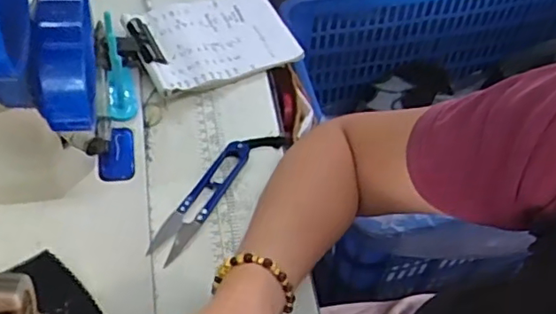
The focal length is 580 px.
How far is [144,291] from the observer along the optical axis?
0.421 metres

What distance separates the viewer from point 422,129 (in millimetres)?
369

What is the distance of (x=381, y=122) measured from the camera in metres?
0.434

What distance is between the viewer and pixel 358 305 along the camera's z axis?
67.2cm

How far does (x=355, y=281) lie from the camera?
0.837 metres

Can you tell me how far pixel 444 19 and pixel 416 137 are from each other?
729 mm

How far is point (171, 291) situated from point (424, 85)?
850mm

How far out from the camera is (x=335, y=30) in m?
1.014

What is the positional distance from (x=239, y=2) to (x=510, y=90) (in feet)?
1.169

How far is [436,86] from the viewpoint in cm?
116.4

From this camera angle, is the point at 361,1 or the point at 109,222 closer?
the point at 109,222

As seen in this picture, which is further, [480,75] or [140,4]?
[480,75]

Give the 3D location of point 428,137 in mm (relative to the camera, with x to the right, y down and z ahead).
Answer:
(94, -12, 359)

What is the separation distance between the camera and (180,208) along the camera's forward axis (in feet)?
1.513

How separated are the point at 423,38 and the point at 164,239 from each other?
0.760 meters

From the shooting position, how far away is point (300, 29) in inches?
39.03

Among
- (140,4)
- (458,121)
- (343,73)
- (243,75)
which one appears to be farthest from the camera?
(343,73)

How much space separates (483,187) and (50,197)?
31.9 centimetres

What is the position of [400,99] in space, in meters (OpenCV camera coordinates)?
(0.239, -0.111, 1.122)

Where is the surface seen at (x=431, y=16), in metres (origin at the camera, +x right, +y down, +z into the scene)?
(0.271, -0.247, 1.013)

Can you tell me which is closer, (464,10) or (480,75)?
(464,10)

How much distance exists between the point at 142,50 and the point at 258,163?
0.162 m

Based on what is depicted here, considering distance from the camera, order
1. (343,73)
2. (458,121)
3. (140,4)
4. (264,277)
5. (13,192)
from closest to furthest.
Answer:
1. (264,277)
2. (458,121)
3. (13,192)
4. (140,4)
5. (343,73)
